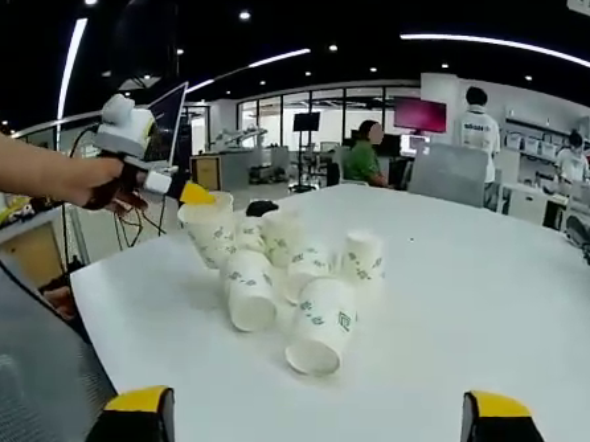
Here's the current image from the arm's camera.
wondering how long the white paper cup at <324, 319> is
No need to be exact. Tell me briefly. 0.10 m end to end.
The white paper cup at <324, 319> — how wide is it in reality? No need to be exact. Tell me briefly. Best guess: 0.06 m.
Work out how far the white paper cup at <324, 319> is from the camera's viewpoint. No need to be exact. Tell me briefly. Roughly 0.25 m from the viewpoint.
